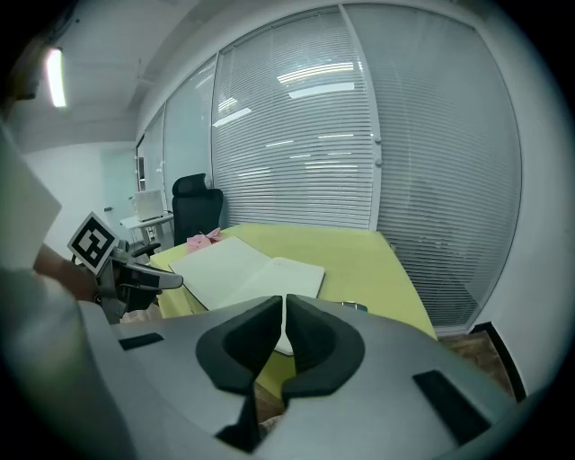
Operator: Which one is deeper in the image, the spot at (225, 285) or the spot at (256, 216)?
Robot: spot at (256, 216)
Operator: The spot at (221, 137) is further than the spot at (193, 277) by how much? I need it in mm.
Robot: 577
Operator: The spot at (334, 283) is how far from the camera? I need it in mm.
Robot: 262
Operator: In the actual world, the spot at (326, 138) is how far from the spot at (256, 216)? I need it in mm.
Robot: 591
